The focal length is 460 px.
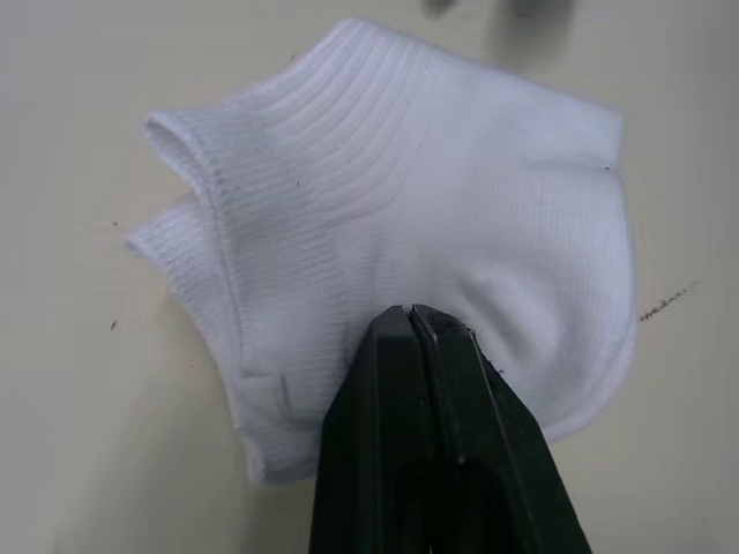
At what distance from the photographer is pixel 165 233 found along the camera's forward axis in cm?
8.5

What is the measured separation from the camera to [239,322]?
82 mm

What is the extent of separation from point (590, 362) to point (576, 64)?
0.11 meters

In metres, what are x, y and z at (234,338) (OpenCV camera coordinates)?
(-0.024, 0.011, 0.082)

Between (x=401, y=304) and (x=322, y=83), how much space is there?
0.06 meters

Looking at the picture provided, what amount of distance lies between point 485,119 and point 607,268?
4.5 cm

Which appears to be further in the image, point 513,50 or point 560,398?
point 513,50

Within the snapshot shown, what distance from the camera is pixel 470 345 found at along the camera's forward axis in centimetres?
7.2

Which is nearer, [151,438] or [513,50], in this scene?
[151,438]

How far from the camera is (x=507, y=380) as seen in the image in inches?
3.45

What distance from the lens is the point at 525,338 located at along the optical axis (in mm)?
89

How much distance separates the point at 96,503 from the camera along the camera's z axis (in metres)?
0.10

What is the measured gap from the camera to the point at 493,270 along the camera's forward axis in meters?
0.10

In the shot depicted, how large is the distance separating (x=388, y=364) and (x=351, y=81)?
0.234 ft

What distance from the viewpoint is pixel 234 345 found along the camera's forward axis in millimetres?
82

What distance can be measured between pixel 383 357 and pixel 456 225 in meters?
0.04

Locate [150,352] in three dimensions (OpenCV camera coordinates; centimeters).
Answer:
(-5.1, 1.8, 10.6)

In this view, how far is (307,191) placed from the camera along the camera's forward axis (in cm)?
9.3

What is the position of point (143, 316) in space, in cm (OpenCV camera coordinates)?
(-5.4, 1.0, 10.9)

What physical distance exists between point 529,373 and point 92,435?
0.313ft
